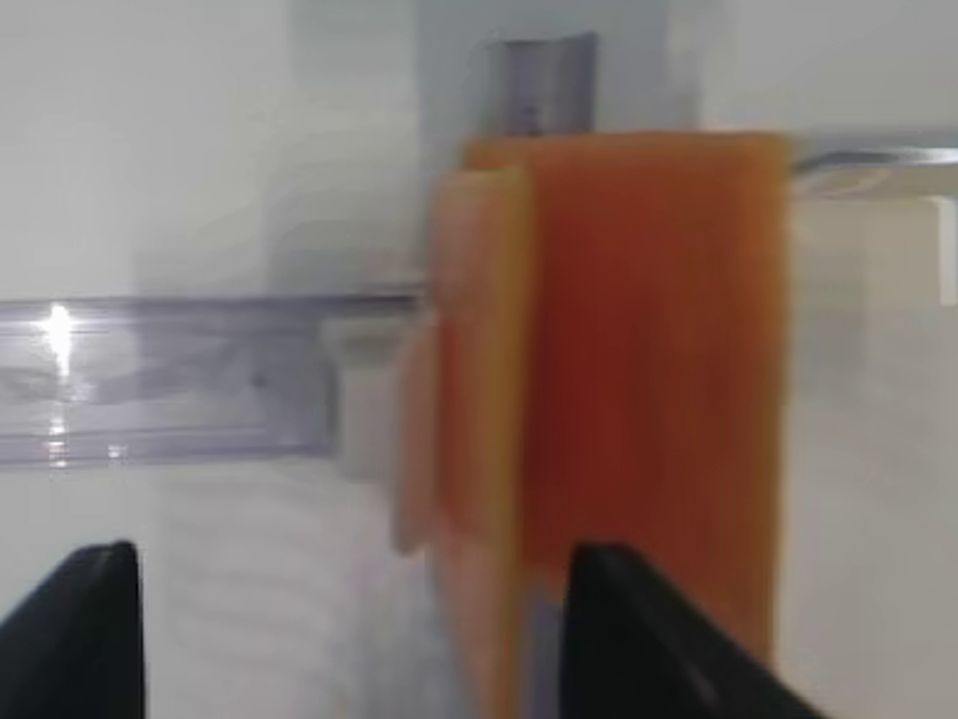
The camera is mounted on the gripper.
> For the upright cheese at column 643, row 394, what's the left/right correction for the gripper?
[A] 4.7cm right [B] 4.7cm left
[A] 4.7cm right
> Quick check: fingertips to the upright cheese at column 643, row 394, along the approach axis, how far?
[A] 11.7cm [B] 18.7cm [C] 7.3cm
[C] 7.3cm
